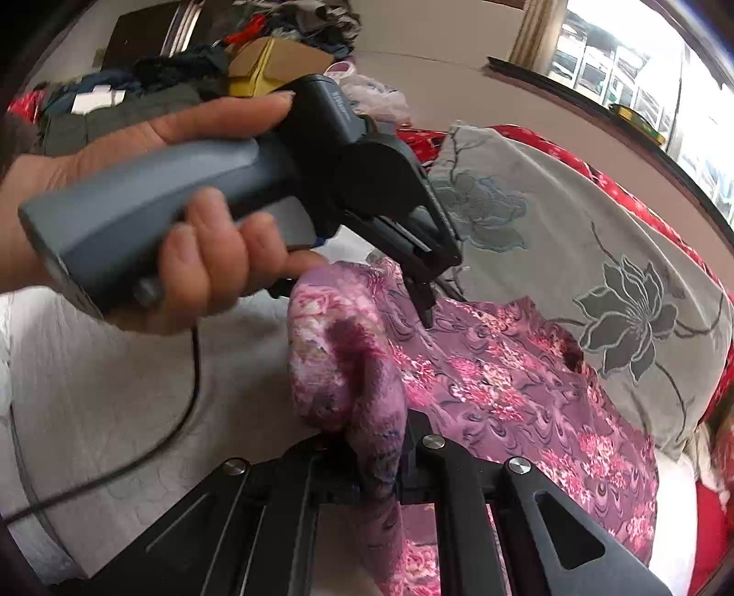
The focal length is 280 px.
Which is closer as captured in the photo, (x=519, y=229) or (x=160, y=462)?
(x=160, y=462)

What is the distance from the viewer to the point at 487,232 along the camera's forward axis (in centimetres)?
29.6

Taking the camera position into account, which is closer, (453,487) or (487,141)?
(453,487)

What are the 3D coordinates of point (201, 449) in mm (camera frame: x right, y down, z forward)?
(-95, 78, 126)

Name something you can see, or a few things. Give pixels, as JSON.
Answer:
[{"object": "cable", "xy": [191, 404]}, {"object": "garment", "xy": [505, 376]}, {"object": "cardboard box", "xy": [271, 60]}]

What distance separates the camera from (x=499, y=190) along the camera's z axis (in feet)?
0.96

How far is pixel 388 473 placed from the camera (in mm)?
72

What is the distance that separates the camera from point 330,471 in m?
0.07

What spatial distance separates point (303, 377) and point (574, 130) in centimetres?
82.2

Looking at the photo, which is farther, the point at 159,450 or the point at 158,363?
the point at 158,363

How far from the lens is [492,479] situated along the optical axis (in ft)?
0.22

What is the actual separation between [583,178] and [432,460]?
1.230 feet

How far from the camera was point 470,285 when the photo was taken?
295 millimetres

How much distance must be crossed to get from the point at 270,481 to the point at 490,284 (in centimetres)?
28.5

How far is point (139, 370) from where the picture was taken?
144mm

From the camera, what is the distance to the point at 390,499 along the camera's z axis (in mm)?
76

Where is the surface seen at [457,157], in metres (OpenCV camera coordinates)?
(0.122, -0.216, 0.337)

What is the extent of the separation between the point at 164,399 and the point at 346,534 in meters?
0.14
